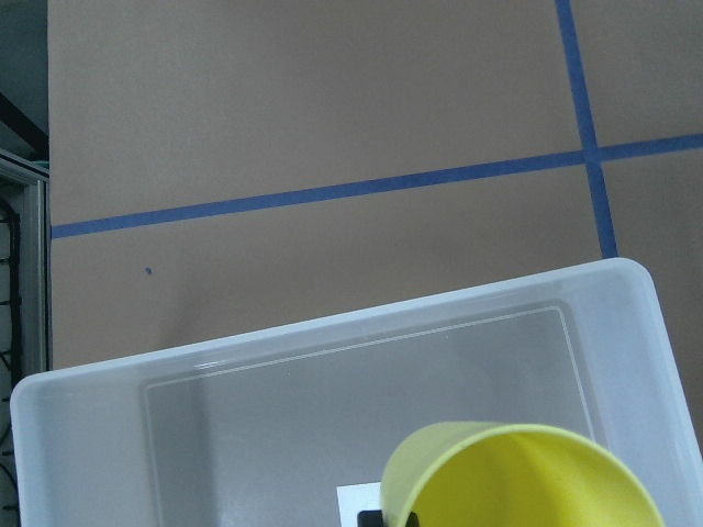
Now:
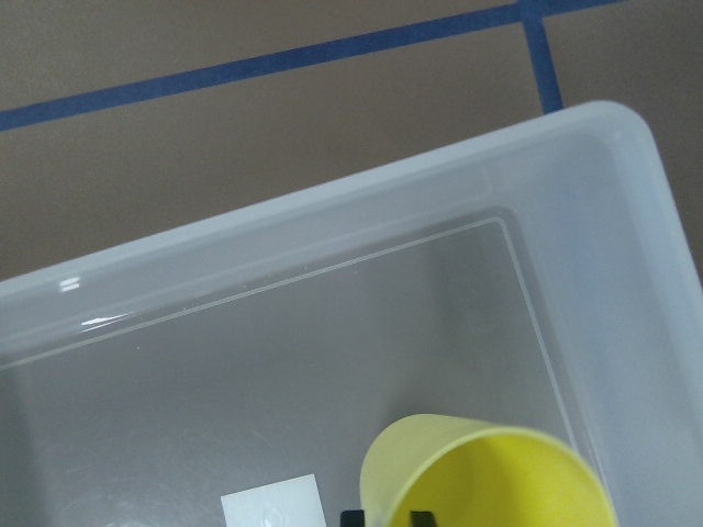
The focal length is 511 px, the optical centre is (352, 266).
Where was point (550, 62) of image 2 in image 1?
[605, 194]
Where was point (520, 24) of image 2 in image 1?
[583, 166]
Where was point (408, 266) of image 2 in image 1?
[486, 335]
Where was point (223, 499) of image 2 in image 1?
[338, 488]
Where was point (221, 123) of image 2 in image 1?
[359, 221]
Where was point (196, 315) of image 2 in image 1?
[331, 355]
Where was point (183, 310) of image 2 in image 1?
[323, 350]
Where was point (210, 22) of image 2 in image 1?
[358, 150]
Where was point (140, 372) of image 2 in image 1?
[288, 391]
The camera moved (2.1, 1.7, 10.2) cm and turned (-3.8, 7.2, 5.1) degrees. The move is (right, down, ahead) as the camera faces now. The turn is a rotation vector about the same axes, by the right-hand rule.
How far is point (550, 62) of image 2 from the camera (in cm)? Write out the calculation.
Same point in image 1: (605, 194)
Lens distortion: small
Without the rotation = (605, 194) rotated by (3.8, -7.2, -5.1) degrees = (524, 145)
Disparity in y = 145 − 62 = 83 px
Pixels from centre = 145 − 266 = -121 px
Depth = (focal length × move down − pixels from centre × move ahead) / disparity = (511 × 1.7 − (-121) × 10.2) / 83 = (868.7 − (-1234.2)) / 83 = 2102.9 / 83 = 25.3 cm
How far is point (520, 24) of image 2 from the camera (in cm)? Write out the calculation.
Same point in image 1: (583, 166)
Lens distortion: small
Without the rotation = (583, 166) rotated by (3.8, -7.2, -5.1) degrees = (502, 119)
Disparity in y = 119 − 24 = 95 px
Pixels from centre = 119 − 266 = -147 px
Depth = (focal length × move down − pixels from centre × move ahead) / disparity = (511 × 1.7 − (-147) × 10.2) / 95 = (868.7 − (-1499.4)) / 95 = 2368.1 / 95 = 24.9 cm
